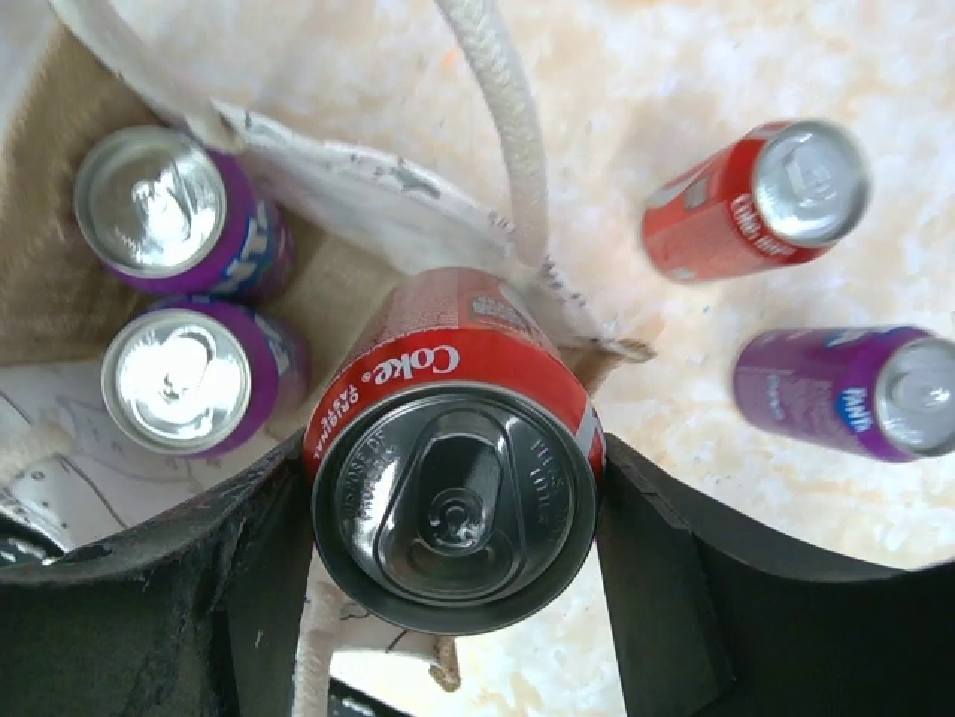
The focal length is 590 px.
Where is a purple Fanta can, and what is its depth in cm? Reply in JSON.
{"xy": [867, 392], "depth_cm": 26.0}
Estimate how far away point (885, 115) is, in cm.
37.5
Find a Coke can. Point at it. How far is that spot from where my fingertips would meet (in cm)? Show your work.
Where the fingertips would meet: pixel (462, 443), depth ≈ 14.9 cm
Coke can: pixel (455, 436), depth ≈ 10.6 cm
Ahead = object depth - fingertip depth = 10.6 - 14.9 = -4.3 cm
Right of the fingertips ≈ 0.0 cm
Down from the fingertips ≈ -0.7 cm
Distance = sqrt(ahead^2 + right^2 + down^2) = sqrt((-4.3)^2 + 0.0^2 + (-0.7)^2) = 4.4 cm
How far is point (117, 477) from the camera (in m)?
0.22
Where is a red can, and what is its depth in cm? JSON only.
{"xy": [770, 202], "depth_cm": 24.8}
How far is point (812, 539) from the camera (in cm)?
37.9
